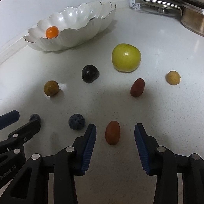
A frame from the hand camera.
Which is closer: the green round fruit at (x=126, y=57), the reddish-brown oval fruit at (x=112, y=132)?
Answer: reddish-brown oval fruit
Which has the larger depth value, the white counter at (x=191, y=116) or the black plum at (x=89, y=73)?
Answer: black plum
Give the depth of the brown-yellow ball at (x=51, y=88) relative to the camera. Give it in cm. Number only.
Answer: 17.9
